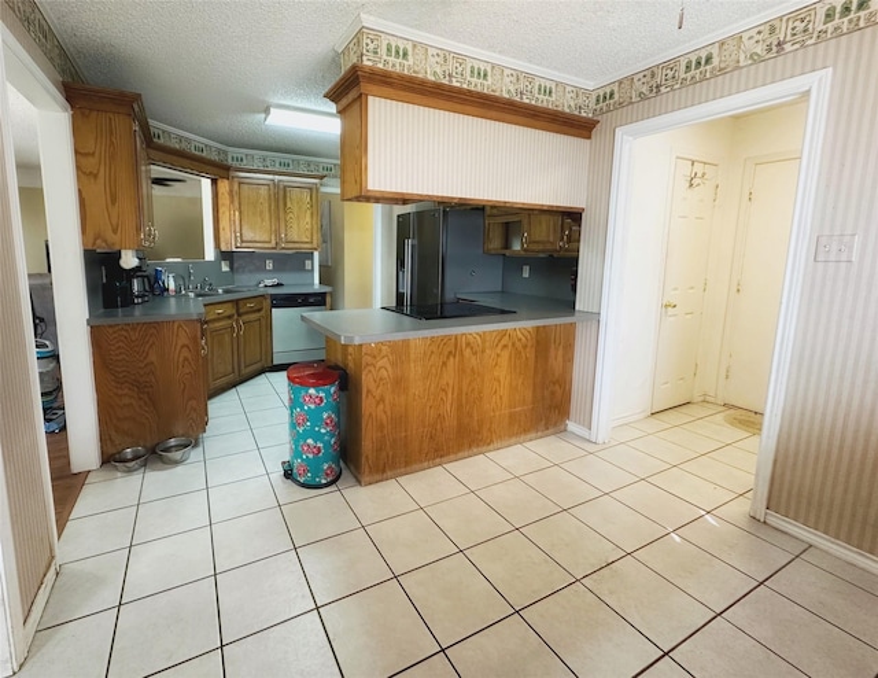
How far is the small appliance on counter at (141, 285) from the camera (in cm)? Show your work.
Edge pixels: (138, 270), (142, 303)
Physical size ≈ 24.6 cm
Apparent size = sqrt((142 - 138)^2 + (303 - 270)^2) = 33 px
Focal length ≈ 460 px
Depth = focal length * physical size / apparent size = 460 * 24.6 / 33 = 342.9 cm
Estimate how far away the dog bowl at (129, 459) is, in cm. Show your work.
Edge pixels: (111, 463), (148, 453)
Physical size ≈ 23.4 cm
Apparent size = sqrt((148 - 111)^2 + (463 - 453)^2) = 38 px
Depth = focal length * physical size / apparent size = 460 * 23.4 / 38 = 283.3 cm
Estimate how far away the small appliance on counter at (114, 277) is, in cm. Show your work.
Edge pixels: (115, 252), (117, 308)
Physical size ≈ 38.1 cm
Apparent size = sqrt((117 - 115)^2 + (308 - 252)^2) = 56 px
Depth = focal length * physical size / apparent size = 460 * 38.1 / 56 = 313.0 cm
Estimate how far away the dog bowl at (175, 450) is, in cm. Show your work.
Edge pixels: (155, 452), (194, 442)
Physical size ≈ 25.5 cm
Apparent size = sqrt((194 - 155)^2 + (452 - 442)^2) = 40 px
Depth = focal length * physical size / apparent size = 460 * 25.5 / 40 = 293.2 cm
